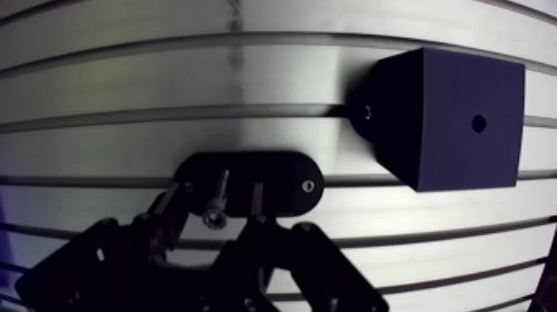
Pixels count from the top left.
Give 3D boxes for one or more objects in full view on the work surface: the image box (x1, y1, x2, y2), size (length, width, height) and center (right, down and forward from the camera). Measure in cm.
black box: [346, 48, 525, 191], [9.5, 7.3, 7.1], [9.7, -2.5, 18.1] cm

